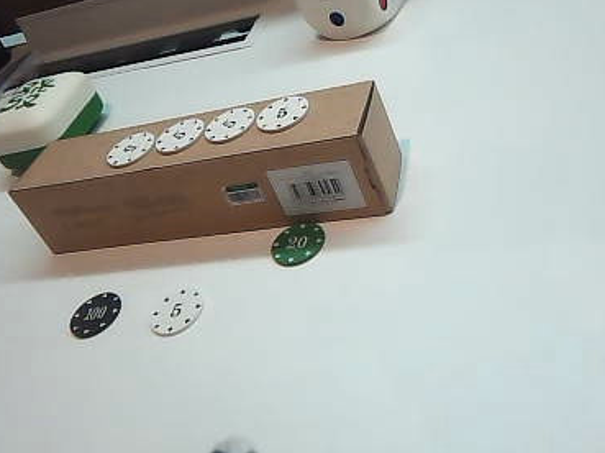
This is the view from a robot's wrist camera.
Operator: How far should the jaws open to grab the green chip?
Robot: 3.8 centimetres or so.
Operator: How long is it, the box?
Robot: It measures roughly 30.0 centimetres.
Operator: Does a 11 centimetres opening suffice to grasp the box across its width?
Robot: yep
